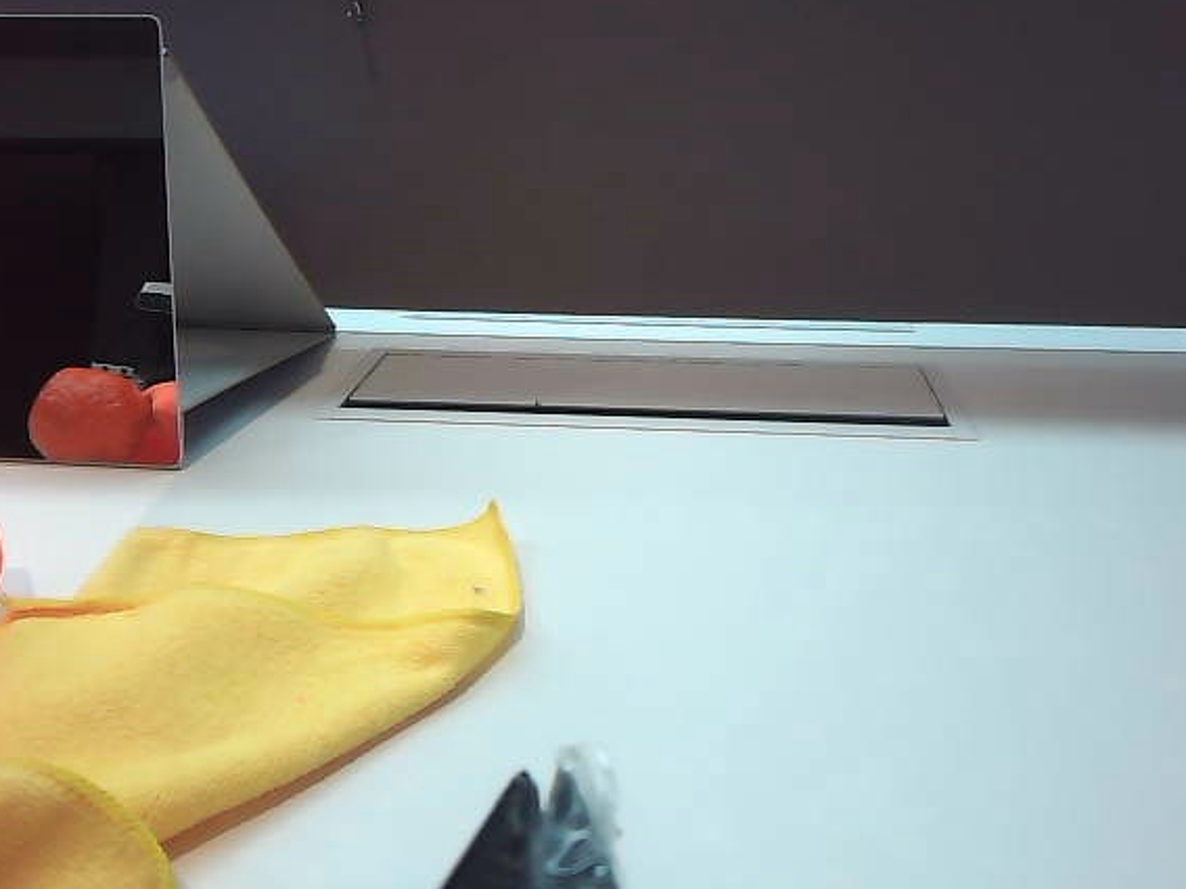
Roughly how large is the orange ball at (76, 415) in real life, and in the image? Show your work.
Actual size ≈ 6.7 cm
Endpoints: (30, 415), (151, 415)
Size in pixels = 151 - 30 = 121 px
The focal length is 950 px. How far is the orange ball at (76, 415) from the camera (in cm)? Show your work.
Distance = focal length × actual size / size in pixels = 950 × 6.7 / 121 = 52.6 cm
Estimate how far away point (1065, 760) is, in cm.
32.7
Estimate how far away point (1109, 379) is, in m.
0.637
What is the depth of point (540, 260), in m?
0.678
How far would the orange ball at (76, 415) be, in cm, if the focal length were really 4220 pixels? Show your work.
Distance = focal length × actual size / size in pixels = 4220 × 6.7 / 121 = 233.7 cm
